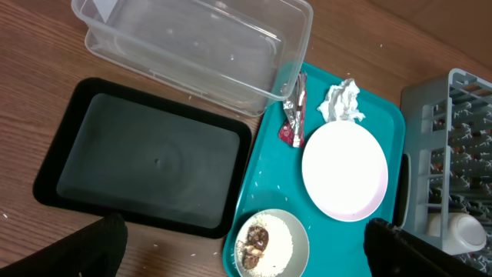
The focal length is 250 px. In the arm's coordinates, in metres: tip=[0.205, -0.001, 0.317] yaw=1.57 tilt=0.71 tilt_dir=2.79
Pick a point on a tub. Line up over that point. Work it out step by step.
Tub: pixel (193, 46)
Spot straight below the gripper: (188, 199)
Offset right in the image ≈ -0.006 m
Offset up in the image ≈ 0.269 m
Image right, in the arm's axes = (cos(yaw), sin(yaw)) = (cos(1.57), sin(1.57)) = (0.001, 1.000)
Image up, in the arm's axes = (-sin(yaw), cos(yaw)) = (-1.000, 0.001)
Move = offset right · image right + offset up · image up = -0.006 · (0.001, 1.000) + 0.269 · (-1.000, 0.001) = (-0.269, -0.006) m
Target = tip + move = (0.205, -0.001) + (-0.269, -0.006) = (-0.064, -0.007) m
Length of the move = √((-0.269)² + (-0.006)²) = 0.269 m
Already lined up (within 0.02 m)? 0.269 ≥ 0.02, so no
